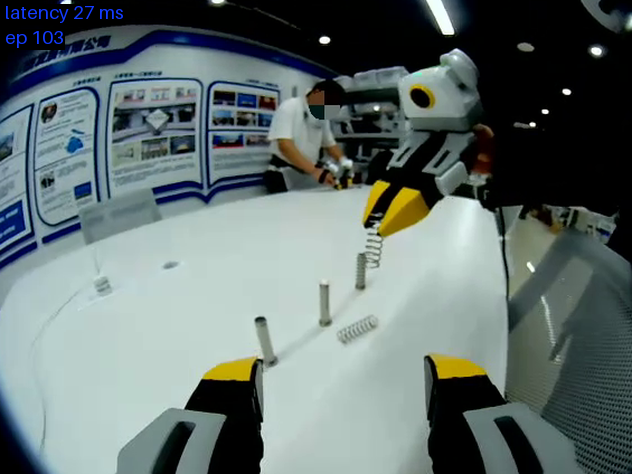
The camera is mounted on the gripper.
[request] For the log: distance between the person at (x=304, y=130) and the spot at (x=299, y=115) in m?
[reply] 0.11 m
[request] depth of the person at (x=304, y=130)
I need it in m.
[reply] 1.46 m
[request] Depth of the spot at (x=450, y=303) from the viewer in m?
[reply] 0.31 m
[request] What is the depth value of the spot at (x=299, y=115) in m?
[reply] 1.40 m
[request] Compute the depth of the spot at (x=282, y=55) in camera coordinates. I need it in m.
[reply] 2.34 m
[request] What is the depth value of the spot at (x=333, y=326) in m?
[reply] 0.28 m
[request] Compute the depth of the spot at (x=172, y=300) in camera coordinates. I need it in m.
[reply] 0.33 m
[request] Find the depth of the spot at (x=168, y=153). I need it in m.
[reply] 1.76 m
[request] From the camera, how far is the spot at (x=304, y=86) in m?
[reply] 2.79 m
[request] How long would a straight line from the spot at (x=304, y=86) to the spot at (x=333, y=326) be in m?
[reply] 3.33 m
